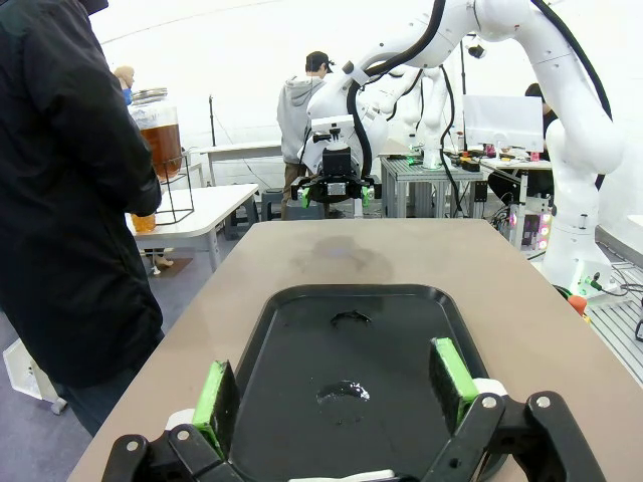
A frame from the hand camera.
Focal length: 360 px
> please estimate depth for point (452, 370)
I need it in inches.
Around 4.3 inches.
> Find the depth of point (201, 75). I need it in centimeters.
The camera is 375.7 centimeters from point (201, 75).
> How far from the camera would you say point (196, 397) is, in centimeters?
About 35.3 centimeters from the camera.
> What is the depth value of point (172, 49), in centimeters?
The depth is 366.9 centimeters.
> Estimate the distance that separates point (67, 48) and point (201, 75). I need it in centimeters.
Roughly 400.1 centimeters.
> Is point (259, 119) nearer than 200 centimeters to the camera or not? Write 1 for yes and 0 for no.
0
